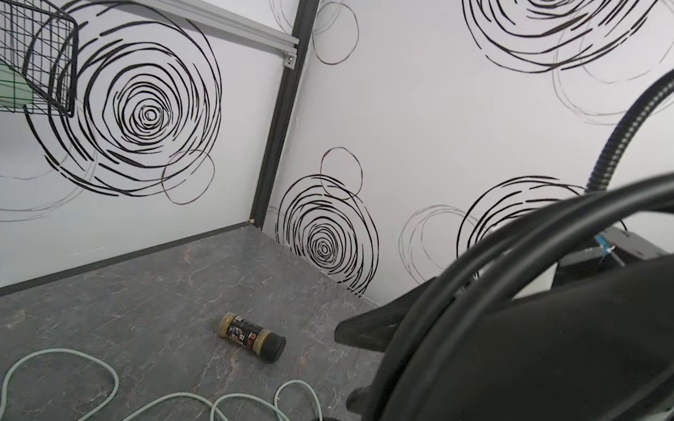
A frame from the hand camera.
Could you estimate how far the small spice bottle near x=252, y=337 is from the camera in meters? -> ~0.571 m.
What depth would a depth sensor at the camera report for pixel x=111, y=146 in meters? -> ~0.643 m.
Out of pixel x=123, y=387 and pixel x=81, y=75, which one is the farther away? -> Pixel x=81, y=75.
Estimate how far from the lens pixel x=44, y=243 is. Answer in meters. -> ~0.615 m.
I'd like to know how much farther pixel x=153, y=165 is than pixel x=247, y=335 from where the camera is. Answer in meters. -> ~0.144 m.
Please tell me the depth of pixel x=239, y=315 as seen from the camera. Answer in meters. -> ~0.649 m.
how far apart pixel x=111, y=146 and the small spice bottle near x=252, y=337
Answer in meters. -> ~0.377 m.
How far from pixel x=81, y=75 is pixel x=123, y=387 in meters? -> ~0.413 m.
